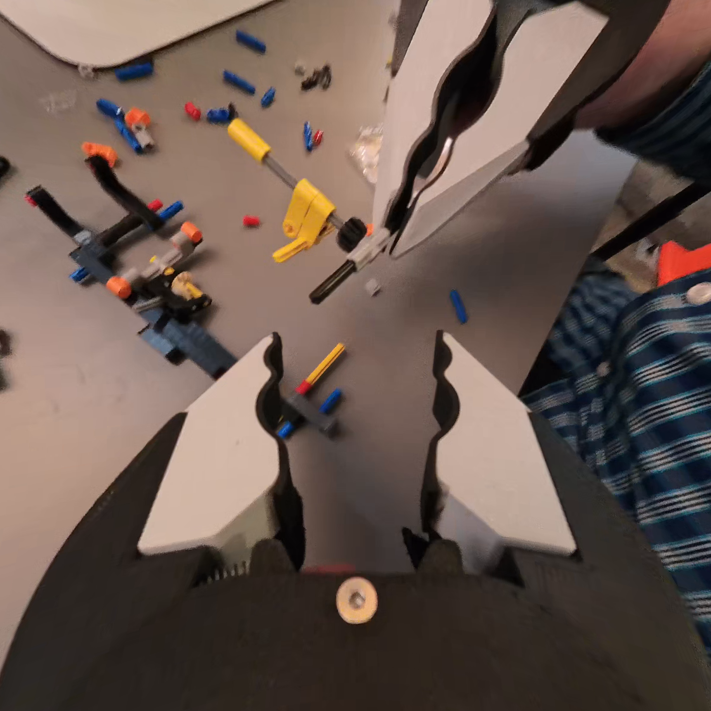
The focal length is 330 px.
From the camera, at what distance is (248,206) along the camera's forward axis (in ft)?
0.744

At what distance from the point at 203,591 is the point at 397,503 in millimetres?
148

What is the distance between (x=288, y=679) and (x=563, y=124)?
191mm

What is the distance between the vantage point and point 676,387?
0.170m

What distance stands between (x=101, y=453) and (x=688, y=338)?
0.978 feet

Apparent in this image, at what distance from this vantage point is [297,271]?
218 millimetres

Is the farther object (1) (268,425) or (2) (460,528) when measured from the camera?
(1) (268,425)

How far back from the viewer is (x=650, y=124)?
21.2 cm

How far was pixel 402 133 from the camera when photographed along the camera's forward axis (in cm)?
13.8

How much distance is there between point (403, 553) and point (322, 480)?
58 millimetres

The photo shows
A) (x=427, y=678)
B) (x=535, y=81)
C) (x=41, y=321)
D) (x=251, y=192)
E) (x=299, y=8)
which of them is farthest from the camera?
(x=299, y=8)

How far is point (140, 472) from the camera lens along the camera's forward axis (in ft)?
0.238

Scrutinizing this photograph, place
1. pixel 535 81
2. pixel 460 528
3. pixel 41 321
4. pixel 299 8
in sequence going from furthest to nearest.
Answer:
pixel 299 8 > pixel 41 321 > pixel 535 81 > pixel 460 528

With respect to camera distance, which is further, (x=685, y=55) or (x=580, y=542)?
(x=685, y=55)

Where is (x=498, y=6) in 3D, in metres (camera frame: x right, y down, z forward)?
(0.058, -0.141, 0.141)

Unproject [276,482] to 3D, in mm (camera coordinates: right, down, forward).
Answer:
(-17, 27, 70)

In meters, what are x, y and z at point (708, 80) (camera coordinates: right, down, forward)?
(0.196, -0.152, 0.190)

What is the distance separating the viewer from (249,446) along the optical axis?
7.9 cm

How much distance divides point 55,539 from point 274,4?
0.423 meters

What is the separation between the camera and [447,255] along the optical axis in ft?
0.832

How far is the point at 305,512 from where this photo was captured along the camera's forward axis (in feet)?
0.554

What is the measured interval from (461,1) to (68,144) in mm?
230

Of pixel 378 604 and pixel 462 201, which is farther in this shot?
pixel 462 201
